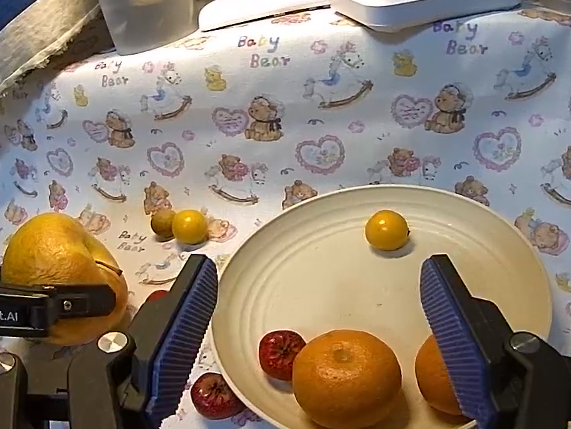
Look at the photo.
If someone at the camera is told to take the leftmost of the two, which do they pick, the red fruit near (213,396) or the small yellow fruit near (386,231)?
A) the small yellow fruit B) the red fruit
B) the red fruit
If the gripper traveled in a straight line from the camera to each object, which trip would be longer, the small yellow fruit near (386,231) or the red fruit near (213,396)?
A) the red fruit B) the small yellow fruit
B) the small yellow fruit
Which is horizontally closer to the left edge of the image, the small yellow fruit near (386,231) or the red fruit near (213,396)?
A) the red fruit B) the small yellow fruit
A) the red fruit
